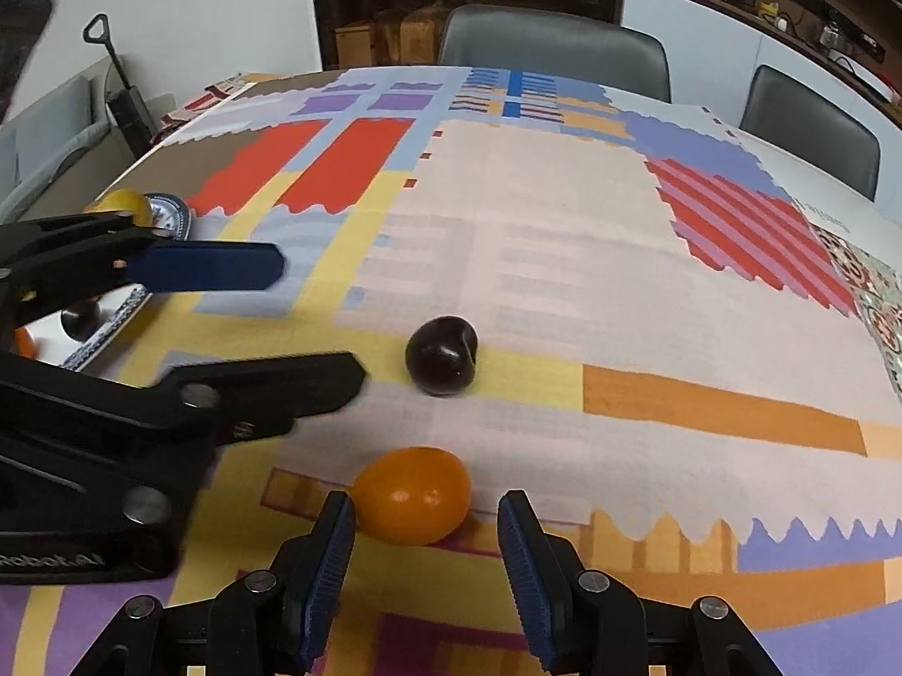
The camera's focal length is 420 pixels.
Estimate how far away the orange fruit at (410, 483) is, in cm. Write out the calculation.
True size ≈ 3.0 cm
Endpoints: (410, 447), (410, 545)
Apparent size = 545 − 447 = 98 px
Distance = focal length × true size / apparent size = 420 × 3.0 / 98 = 12.9 cm
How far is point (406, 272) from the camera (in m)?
0.209
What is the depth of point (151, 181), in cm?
31.6
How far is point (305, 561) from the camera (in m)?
0.083
